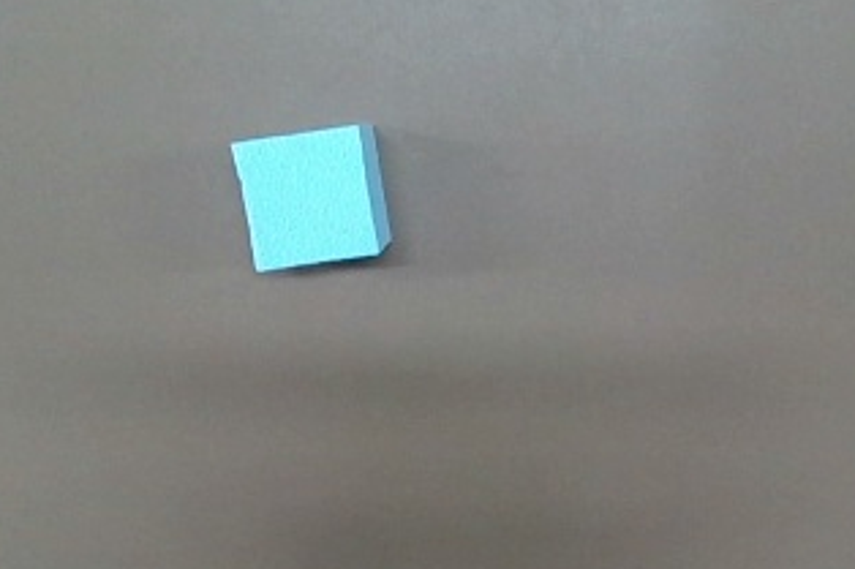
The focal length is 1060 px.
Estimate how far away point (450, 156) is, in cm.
53.8
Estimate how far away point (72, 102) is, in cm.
53.1
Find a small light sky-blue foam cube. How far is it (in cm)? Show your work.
Location: (311, 183)
Opposite edges: (245, 207), (383, 187)
Apparent size = sqrt((383 - 245)**2 + (207 - 187)**2) = 139 px
True size ~ 6.6 cm
Distance from the camera = focal length * true size / apparent size = 1060 * 6.6 / 139 = 50.3 cm
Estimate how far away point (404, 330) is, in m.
0.564
